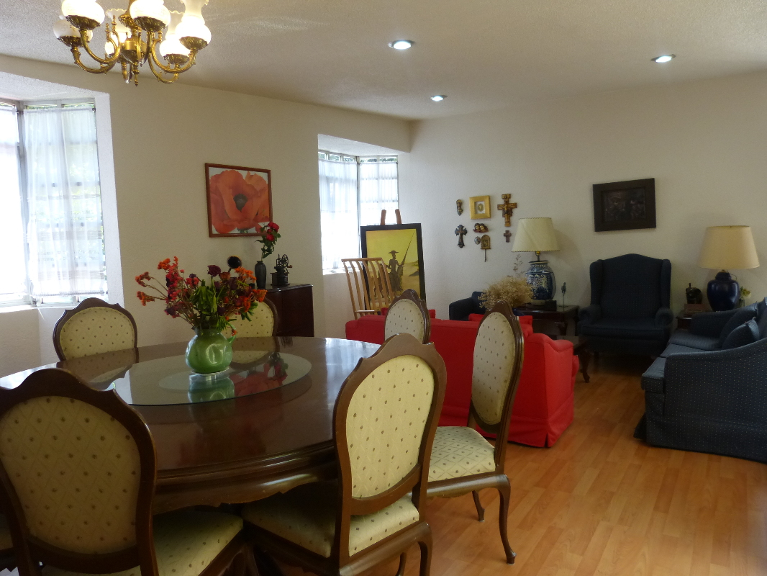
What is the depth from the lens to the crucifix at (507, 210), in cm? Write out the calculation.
Edges: (506, 193), (508, 227)
Real size across the line of sight: about 37.7 cm
Size in pixels = sqrt((508 - 506)^2 + (227 - 193)^2) = 34 px
Focal length: about 550 px
Distance = focal length * real size / size in pixels = 550 * 37.7 / 34 = 609.9 cm
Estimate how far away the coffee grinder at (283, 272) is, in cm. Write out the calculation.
Edges: (285, 254), (278, 286)
Real size across the line of sight: about 28.3 cm
Size in pixels = sqrt((285 - 278)^2 + (286 - 254)^2) = 33 px
Distance = focal length * real size / size in pixels = 550 * 28.3 / 33 = 471.7 cm
